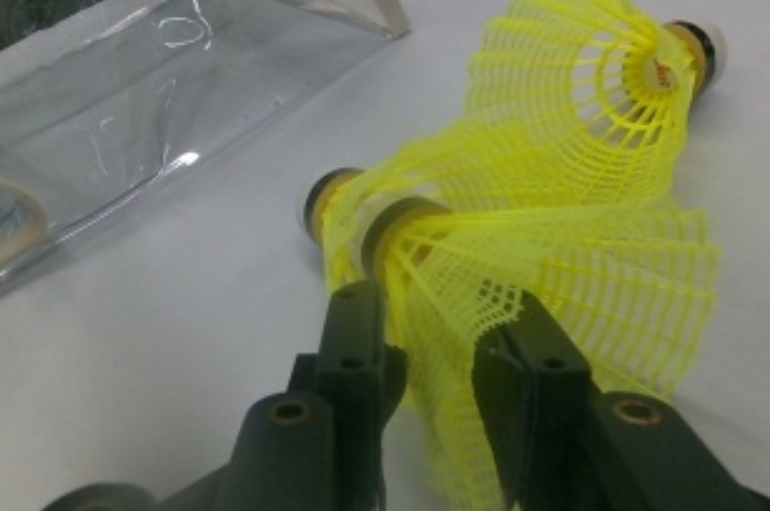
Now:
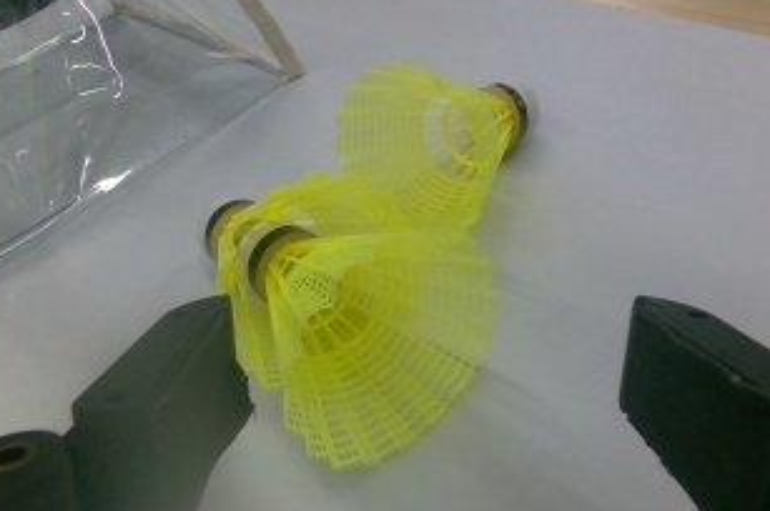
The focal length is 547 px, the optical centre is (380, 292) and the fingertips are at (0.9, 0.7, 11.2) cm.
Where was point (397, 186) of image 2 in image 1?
[540, 152]
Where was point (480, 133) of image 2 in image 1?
[646, 86]
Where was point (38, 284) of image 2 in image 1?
[120, 263]
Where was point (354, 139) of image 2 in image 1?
[488, 93]
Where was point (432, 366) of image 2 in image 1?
[607, 388]
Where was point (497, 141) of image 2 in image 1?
[686, 92]
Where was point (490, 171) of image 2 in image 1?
[677, 130]
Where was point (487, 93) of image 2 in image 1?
[668, 31]
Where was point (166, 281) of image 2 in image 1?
[260, 262]
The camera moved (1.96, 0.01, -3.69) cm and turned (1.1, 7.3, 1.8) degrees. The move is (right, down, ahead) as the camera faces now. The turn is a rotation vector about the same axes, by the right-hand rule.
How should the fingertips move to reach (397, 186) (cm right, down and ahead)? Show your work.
In image 1: (540, 152)
Lens distortion: small
Corrected for the turn = (540, 152) rotated by (-1.1, -7.3, -1.8) degrees = (462, 163)
Disparity in x = 462 - 397 = 65 px
Pixels from centre = 462 - 380 = 82 px
Depth = (focal length × move right - pixels from centre × move ahead) / disparity = (547 × 1.96 - 82 × (-3.69)) / 65 = (1072.12 - (-302.58)) / 65 = 1374.7 / 65 = 21.1 cm
Right of the camera = (x - centre x) × depth / focal length = (397 - 380) × 21.1 / 547 = 0.7 cm
Down from the camera = (y - centre y) × depth / focal length = (186 - 292) × 21.1 / 547 = -4.1 cm
From the fingertips = (right, down, depth) - fingertips = (0.7, -4.1, 21.1) - (0.9, 0.7, 11.2) = (-0.2, -4.8, 9.9) cm
Between the fingers? no
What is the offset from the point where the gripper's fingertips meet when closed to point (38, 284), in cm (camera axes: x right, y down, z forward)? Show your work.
In image 1: (120, 263)
Lens distortion: small, but there's too little parallax to triangulate reliably
Depth by eye ≈ 22.1 cm
Right of the camera = (x - centre x) × depth / focal length = (38 - 380) × 22.1 / 547 = -13.8 cm
Down from the camera = (y - centre y) × depth / focal length = (284 - 292) × 22.1 / 547 = -0.3 cm
From the fingertips = (right, down, depth) - fingertips = (-13.8, -0.3, 22.1) - (0.9, 0.7, 11.2) = (-14.7, -1.0, 10.9) cm
Between the fingers? no
